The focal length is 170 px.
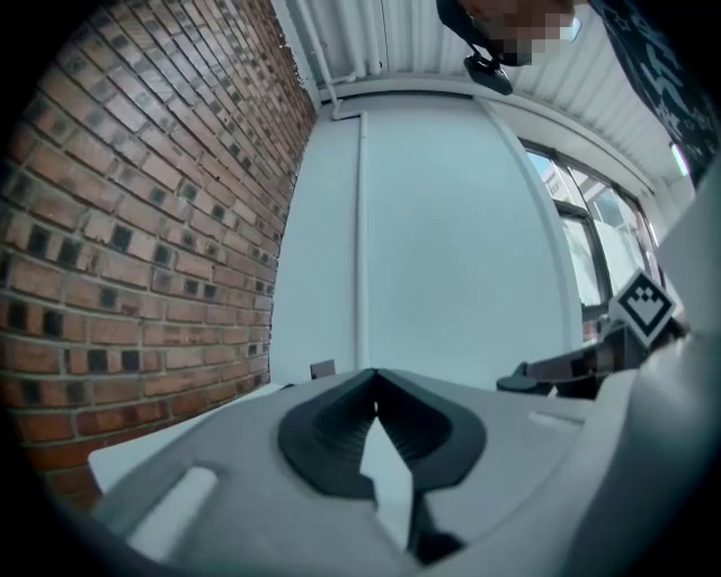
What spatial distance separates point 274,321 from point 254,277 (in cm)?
20.1

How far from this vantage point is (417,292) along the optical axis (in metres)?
0.585

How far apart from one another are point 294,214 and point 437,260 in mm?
669

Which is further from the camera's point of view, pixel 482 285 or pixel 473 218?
pixel 473 218

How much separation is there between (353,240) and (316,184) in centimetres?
40.1

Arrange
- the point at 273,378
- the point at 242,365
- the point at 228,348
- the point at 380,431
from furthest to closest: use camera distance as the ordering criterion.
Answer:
the point at 273,378
the point at 242,365
the point at 228,348
the point at 380,431

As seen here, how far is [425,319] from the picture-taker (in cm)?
56.2

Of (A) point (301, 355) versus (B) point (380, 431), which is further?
(A) point (301, 355)

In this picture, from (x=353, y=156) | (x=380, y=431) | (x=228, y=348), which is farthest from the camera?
(x=353, y=156)

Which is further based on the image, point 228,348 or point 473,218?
point 473,218

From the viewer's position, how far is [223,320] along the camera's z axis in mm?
421

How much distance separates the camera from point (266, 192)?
1.918 ft

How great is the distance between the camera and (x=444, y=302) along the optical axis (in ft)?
1.842

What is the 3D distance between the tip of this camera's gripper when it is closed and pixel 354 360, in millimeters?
497

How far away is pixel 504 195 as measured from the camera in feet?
1.956

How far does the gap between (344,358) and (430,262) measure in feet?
1.539

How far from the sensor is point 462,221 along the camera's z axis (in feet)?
1.991

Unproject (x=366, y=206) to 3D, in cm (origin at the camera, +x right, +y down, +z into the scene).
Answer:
(-0.1, -33.1, 67.7)

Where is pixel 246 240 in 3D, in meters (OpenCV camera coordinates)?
(-0.423, -0.156, 0.511)

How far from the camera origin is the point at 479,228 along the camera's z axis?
0.590 meters

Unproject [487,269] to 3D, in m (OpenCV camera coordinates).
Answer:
(0.449, -0.057, 0.554)

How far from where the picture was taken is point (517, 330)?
48.9cm

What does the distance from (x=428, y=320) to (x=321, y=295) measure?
1.313ft

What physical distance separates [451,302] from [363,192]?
0.579 metres

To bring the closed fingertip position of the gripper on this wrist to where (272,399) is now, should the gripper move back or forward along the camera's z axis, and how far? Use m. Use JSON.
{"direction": "back", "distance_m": 0.046}

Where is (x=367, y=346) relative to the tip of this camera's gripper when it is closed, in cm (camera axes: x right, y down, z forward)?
(-0.5, 15.8, 45.0)

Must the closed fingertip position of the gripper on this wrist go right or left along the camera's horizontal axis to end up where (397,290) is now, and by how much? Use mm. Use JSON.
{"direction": "right", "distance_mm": 100}
